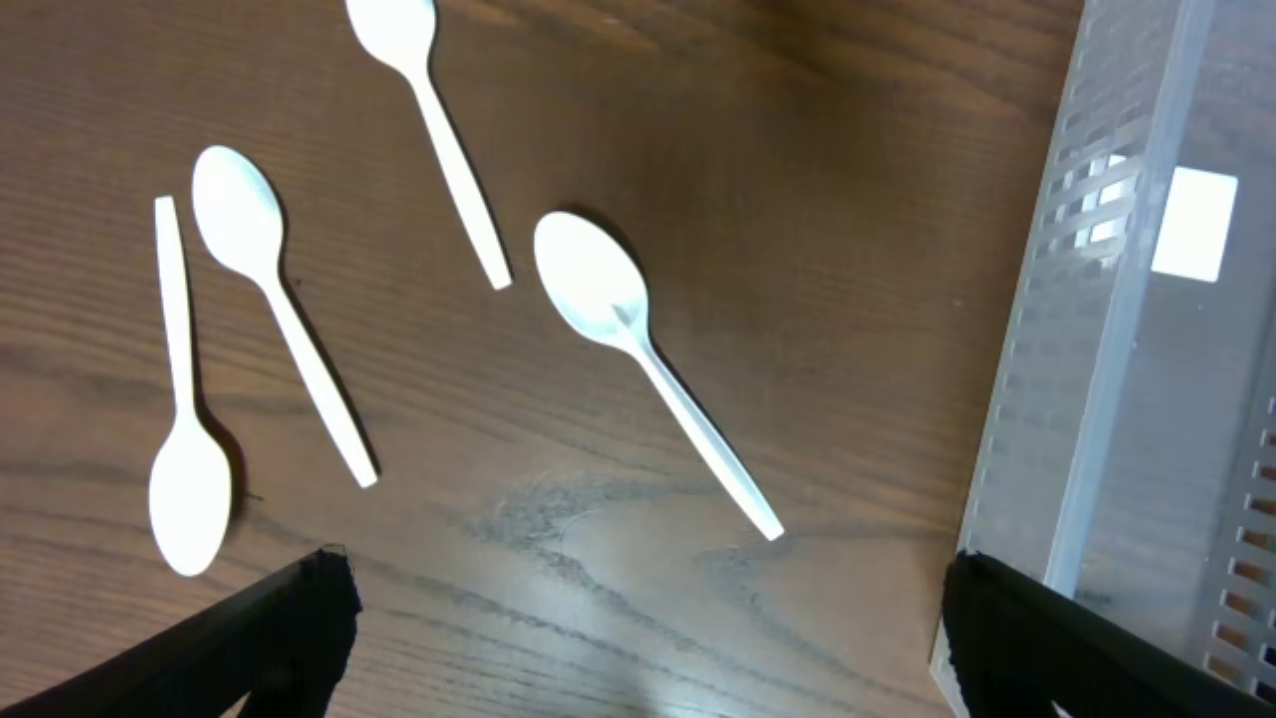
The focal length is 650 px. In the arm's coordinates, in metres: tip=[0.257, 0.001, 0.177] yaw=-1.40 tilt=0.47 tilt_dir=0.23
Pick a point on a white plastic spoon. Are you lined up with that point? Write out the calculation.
White plastic spoon: pixel (192, 467)
Where the gripper would land: (652, 441)
Gap right in the picture ≈ -0.203 m
Gap up in the picture ≈ -0.014 m
Picture right, in the arm's axes = (cos(yaw), sin(yaw)) = (cos(-1.40), sin(-1.40)) = (0.170, -0.985)
Picture up, in the arm's axes = (-sin(yaw), cos(yaw)) = (0.985, 0.170)
Move = gap right × picture right + gap up × picture up = -0.203 × (0.170, -0.985) + (-0.014) × (0.985, 0.170) = (-0.048, 0.198) m
Target = tip + move = (0.257, 0.001) + (-0.048, 0.198) = (0.209, 0.199) m
Length of the move = √((-0.048)² + 0.198²) = 0.204 m
Lined up (within 0.02 m)? 0.204 ≥ 0.02, so no
